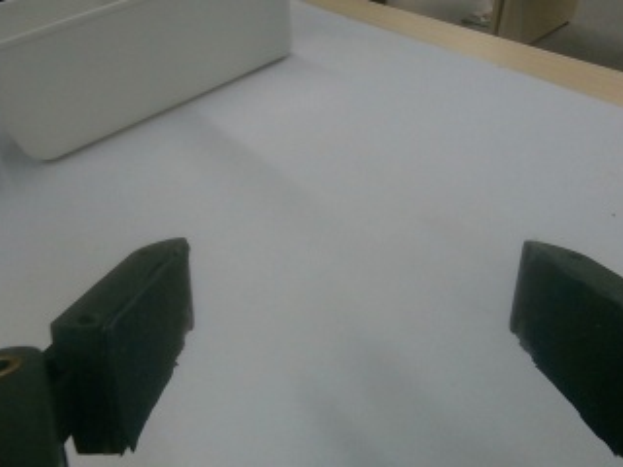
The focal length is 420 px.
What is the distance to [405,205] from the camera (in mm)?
265

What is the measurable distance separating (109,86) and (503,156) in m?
0.30

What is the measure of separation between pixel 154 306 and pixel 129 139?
1.032 ft

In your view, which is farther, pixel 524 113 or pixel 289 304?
pixel 524 113

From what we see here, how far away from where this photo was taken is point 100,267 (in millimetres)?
258

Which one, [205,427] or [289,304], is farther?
[289,304]

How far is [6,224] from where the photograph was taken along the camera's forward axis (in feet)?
0.96

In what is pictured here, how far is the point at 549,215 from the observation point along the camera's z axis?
24.6 cm

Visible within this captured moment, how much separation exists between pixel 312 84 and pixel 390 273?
0.22 metres

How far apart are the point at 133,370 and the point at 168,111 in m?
0.35

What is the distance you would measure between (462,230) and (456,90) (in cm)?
16.0

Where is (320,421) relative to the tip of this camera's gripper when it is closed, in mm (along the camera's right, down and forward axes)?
(-5, 75, 70)

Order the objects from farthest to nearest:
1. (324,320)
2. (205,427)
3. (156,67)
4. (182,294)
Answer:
(156,67)
(324,320)
(205,427)
(182,294)

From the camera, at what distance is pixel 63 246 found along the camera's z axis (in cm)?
27.5

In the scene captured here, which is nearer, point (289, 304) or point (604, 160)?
point (289, 304)

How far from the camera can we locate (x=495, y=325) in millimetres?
202

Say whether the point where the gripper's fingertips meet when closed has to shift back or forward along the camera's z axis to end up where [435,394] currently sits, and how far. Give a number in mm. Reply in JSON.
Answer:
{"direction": "forward", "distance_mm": 72}

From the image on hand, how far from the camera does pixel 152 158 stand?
13.02 inches

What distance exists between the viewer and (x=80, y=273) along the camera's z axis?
25.7 centimetres

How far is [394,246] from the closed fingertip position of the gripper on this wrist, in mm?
138

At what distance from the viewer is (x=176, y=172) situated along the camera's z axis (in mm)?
316

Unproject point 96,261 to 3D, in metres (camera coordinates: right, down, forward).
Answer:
(-0.133, 0.018, 0.262)

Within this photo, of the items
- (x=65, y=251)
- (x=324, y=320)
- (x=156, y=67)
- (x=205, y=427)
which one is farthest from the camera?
(x=156, y=67)

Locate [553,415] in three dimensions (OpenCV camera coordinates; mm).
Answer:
(99, 74, 171)

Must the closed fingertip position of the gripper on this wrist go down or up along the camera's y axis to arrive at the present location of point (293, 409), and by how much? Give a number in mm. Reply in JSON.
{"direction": "down", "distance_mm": 72}

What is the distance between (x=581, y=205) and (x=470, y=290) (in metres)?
0.10

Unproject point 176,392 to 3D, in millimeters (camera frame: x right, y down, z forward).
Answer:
(-64, 75, 199)
